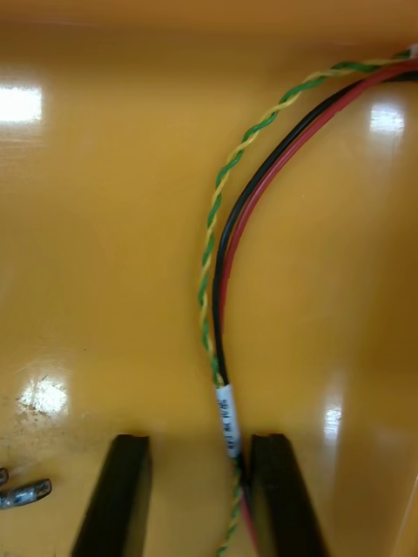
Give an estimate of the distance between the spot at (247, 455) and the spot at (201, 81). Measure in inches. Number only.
4.0
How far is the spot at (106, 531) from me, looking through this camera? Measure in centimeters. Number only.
7.0
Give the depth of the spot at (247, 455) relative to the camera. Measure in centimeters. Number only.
10.2
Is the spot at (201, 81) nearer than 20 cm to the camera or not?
yep
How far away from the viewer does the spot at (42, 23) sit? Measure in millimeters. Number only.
70
